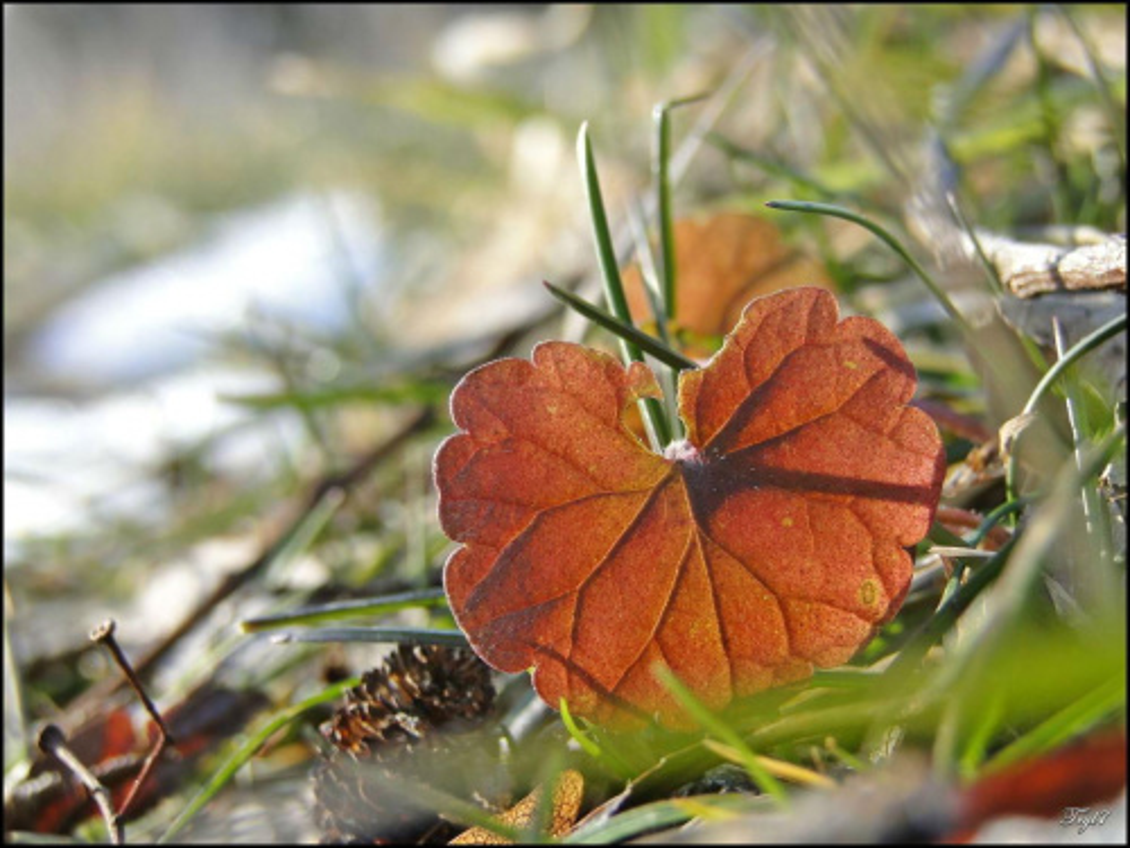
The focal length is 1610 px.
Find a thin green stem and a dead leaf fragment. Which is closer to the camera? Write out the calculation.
Thin green stem: pixel (615, 281), depth ≈ 13.8 cm
Dead leaf fragment: pixel (690, 516), depth ≈ 11.5 cm
Depths: 11.5 < 13.8
Closer to the camera: dead leaf fragment
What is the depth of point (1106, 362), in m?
0.14
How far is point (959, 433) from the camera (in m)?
0.14
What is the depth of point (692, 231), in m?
0.18
